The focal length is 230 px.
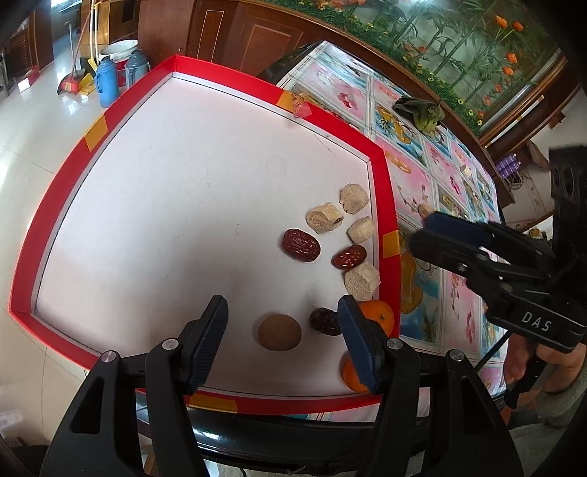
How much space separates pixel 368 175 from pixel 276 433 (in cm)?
26.5

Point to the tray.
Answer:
[55, 206]

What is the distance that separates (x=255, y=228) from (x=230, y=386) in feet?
0.352

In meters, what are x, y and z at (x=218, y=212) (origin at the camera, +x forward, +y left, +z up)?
(0.149, 0.044, 0.019)

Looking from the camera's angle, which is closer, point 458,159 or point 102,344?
point 102,344

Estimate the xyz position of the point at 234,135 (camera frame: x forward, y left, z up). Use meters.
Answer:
(0.179, 0.042, 0.091)

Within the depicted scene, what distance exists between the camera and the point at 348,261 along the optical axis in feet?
0.553

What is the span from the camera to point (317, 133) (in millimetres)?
231

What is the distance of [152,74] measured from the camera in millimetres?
136

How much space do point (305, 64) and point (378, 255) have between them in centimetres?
35.1

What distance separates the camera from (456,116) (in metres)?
0.948

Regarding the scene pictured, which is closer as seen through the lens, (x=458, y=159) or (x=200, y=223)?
(x=200, y=223)

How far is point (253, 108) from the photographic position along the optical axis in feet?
0.665

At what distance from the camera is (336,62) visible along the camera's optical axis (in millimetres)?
393

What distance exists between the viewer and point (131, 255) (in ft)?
0.380

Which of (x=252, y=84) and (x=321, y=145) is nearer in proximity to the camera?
(x=252, y=84)

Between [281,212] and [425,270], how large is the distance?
0.616 feet

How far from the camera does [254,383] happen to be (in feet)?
0.393
